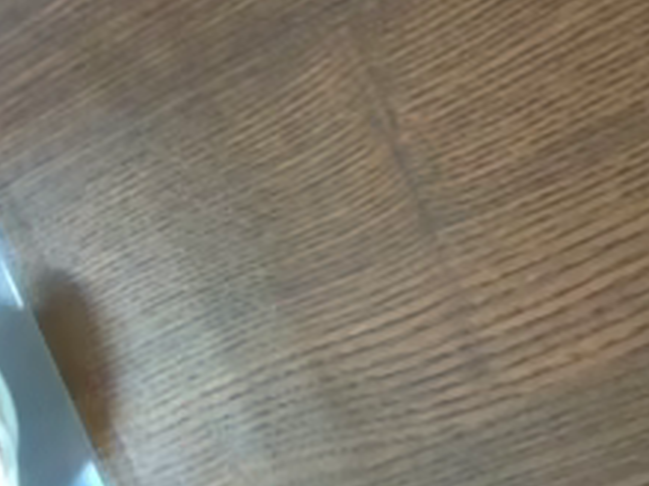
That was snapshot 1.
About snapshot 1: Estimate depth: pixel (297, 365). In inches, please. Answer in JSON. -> {"value_in": 10}
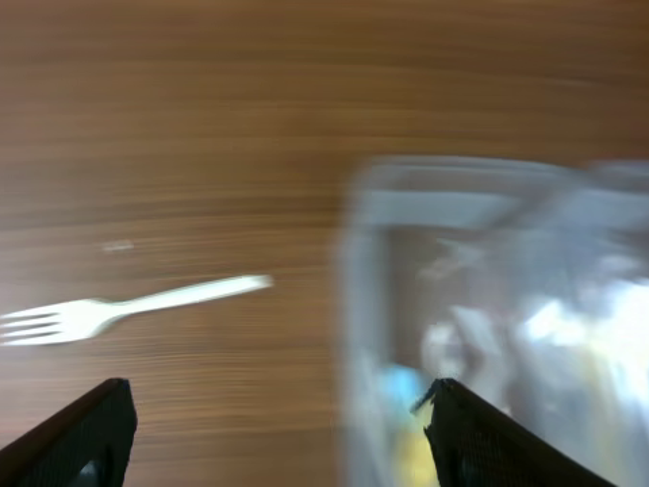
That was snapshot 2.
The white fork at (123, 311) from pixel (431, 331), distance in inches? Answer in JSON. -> {"value_in": 9}
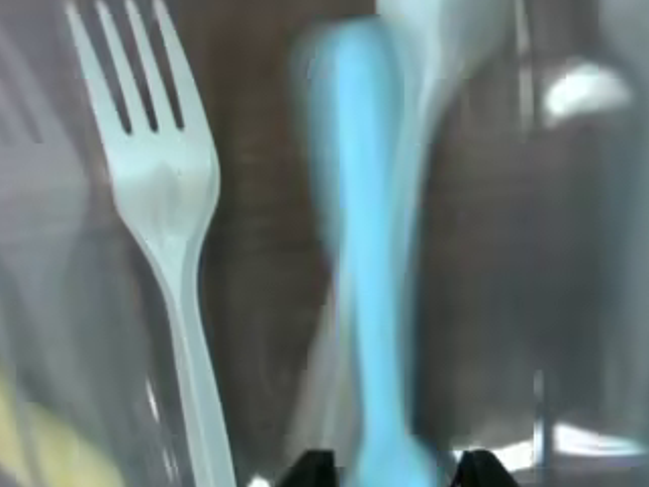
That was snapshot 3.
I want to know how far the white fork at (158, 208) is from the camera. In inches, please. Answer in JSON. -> {"value_in": 7}
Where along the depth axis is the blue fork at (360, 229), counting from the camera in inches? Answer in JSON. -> {"value_in": 7}
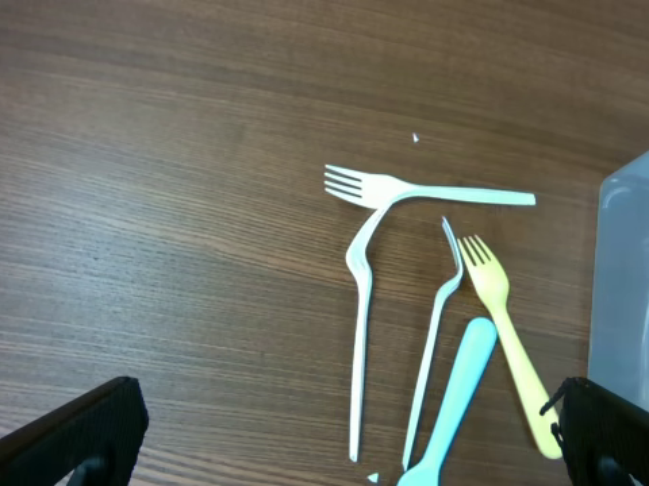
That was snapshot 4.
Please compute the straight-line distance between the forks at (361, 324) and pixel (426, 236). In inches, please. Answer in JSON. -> {"value_in": 3}
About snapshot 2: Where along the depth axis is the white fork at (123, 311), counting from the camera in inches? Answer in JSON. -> {"value_in": 12}
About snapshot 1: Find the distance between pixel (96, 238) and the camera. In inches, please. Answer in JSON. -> {"value_in": 11}
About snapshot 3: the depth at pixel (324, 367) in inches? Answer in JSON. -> {"value_in": 8}
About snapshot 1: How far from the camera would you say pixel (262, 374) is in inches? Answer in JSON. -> {"value_in": 10}
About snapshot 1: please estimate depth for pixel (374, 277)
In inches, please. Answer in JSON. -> {"value_in": 10}
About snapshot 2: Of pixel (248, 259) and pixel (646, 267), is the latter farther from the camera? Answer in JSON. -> {"value": true}
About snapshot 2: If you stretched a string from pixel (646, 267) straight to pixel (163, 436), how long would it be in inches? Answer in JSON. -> {"value_in": 15}
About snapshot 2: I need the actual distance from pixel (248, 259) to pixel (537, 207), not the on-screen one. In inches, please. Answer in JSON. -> {"value_in": 8}
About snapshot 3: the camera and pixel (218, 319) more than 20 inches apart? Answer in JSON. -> {"value": false}
